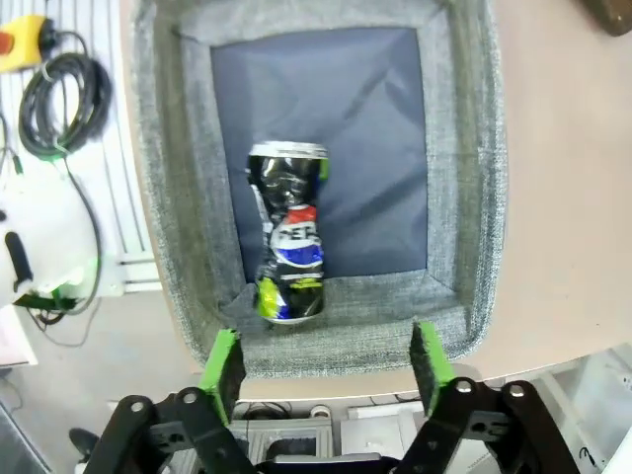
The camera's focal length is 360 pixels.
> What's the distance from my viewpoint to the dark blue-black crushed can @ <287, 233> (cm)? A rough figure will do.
26 cm
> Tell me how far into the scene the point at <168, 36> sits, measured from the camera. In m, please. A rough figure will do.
0.21 m
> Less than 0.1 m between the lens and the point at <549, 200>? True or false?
false
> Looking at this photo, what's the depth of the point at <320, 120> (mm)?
265 mm
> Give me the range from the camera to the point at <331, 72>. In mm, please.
251 mm
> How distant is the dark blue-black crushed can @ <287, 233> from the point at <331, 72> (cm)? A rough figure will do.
13 cm
